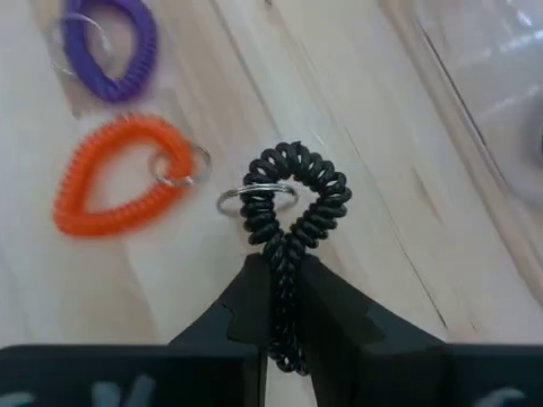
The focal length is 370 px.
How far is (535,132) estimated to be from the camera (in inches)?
7.21

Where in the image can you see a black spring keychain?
(289, 209)

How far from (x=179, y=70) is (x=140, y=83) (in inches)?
0.72

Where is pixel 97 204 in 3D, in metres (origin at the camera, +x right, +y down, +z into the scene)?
(-0.069, 0.000, 0.141)

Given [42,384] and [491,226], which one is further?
[491,226]

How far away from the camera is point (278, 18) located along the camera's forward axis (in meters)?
0.171

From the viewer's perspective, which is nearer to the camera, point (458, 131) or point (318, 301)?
point (318, 301)

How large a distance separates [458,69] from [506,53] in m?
0.029

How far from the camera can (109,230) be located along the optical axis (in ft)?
0.447

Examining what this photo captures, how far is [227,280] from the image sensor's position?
5.70 inches

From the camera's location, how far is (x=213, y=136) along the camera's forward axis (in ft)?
0.508

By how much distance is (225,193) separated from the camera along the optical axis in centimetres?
14.9

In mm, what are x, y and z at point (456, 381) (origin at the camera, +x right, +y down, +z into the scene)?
(18, 18, 37)

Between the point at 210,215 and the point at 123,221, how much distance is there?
0.034m

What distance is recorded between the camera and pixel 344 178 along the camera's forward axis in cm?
11.3

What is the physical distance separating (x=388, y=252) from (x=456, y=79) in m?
0.092

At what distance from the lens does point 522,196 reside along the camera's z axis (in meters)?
0.176

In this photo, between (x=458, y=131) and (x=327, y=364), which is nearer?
(x=327, y=364)
